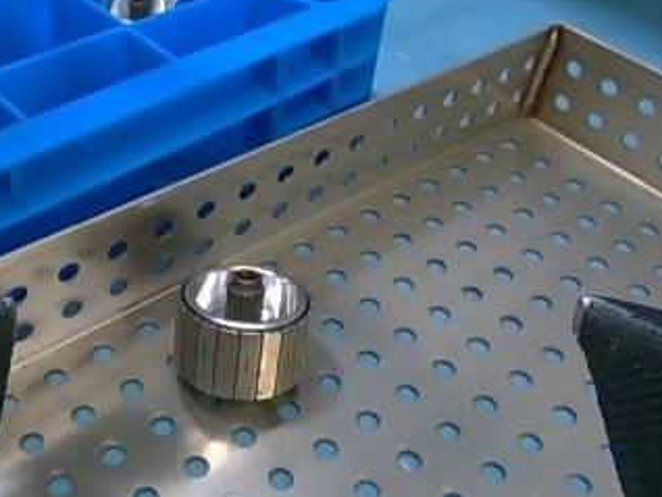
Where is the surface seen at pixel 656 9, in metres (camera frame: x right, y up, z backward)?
(0.161, 0.120, -0.438)

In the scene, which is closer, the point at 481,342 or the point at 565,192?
the point at 481,342

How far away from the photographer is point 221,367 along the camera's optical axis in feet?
0.685

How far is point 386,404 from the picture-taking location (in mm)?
226

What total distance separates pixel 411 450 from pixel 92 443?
0.266ft

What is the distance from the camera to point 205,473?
20.3 cm

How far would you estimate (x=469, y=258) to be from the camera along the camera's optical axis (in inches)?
10.86

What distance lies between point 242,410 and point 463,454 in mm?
57

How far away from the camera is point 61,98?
0.267 meters

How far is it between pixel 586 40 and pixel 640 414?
24.9 centimetres

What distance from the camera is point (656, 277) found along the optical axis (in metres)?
0.286

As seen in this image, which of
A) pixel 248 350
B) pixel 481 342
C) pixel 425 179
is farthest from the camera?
pixel 425 179

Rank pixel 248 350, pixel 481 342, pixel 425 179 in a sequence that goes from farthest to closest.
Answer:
pixel 425 179
pixel 481 342
pixel 248 350

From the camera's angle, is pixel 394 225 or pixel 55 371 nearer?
pixel 55 371

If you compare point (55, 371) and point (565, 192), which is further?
point (565, 192)

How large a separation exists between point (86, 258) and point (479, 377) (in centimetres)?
11.4

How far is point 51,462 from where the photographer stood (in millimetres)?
197

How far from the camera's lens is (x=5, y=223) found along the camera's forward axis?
8.25 inches

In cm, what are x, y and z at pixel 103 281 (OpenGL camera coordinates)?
(-6.4, -0.9, -22.3)

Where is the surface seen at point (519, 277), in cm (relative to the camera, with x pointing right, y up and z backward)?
(5.8, -0.9, -27.3)

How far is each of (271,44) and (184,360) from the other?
10.1 cm

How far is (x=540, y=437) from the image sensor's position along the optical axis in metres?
0.224
